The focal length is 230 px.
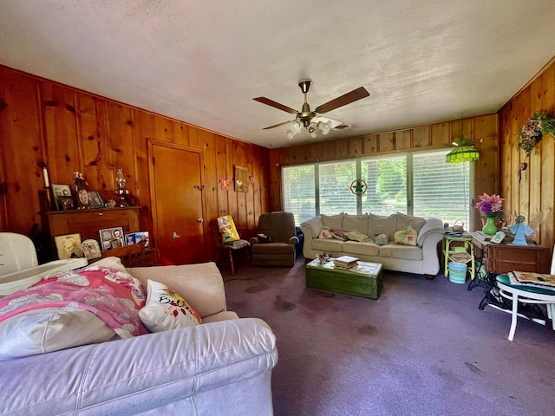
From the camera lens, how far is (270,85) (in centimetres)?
246

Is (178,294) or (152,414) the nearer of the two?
(152,414)

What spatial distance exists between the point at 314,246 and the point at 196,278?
289 cm

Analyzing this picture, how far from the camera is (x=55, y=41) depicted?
1713 mm

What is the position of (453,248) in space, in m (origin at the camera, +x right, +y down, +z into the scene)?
(2.78, 0.64, 3.69)

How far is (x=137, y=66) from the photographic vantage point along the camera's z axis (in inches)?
81.2

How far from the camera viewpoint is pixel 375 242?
3.88 m

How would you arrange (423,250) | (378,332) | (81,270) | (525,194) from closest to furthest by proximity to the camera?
(81,270), (378,332), (525,194), (423,250)

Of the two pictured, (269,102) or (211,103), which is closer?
(269,102)

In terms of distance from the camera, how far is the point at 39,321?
0.74 meters

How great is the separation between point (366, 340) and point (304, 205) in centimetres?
355

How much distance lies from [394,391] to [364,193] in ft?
11.8

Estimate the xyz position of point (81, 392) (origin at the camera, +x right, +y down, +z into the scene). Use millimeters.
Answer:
(-544, 511, 646)

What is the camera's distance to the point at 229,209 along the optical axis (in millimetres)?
4633

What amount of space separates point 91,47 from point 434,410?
3400 mm

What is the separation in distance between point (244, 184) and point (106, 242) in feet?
9.62

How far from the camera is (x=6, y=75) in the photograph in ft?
6.70

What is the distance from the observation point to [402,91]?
272 cm

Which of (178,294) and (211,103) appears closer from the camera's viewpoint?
(178,294)

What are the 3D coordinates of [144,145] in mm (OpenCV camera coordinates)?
(-1795, -848, 3146)

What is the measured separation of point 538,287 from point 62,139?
4.54m

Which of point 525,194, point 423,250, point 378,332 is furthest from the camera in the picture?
point 423,250

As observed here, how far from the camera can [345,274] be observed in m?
2.89
